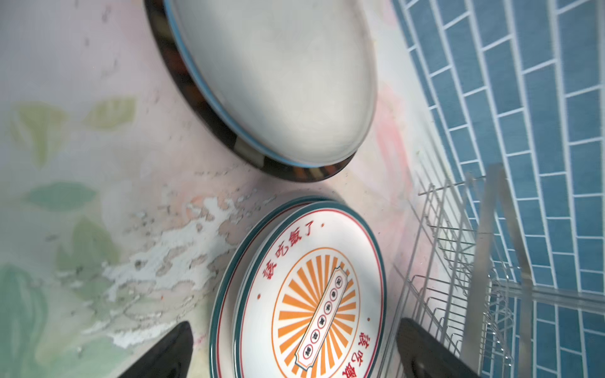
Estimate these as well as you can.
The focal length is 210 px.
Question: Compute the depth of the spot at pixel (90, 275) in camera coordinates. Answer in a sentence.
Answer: The camera is separated from the spot at pixel (90, 275) by 0.122 meters.

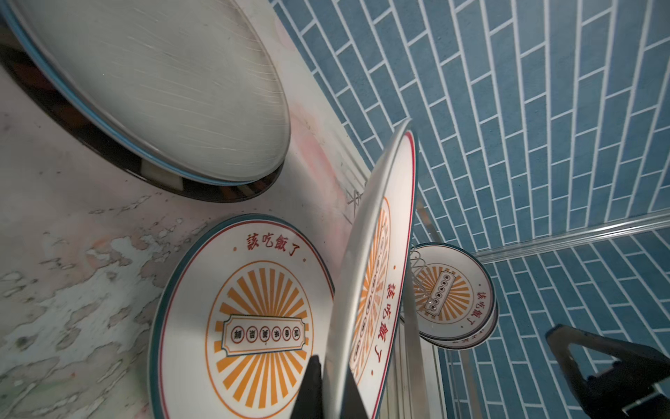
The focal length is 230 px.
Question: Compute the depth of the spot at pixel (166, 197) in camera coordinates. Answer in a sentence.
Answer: The camera is separated from the spot at pixel (166, 197) by 0.183 meters.

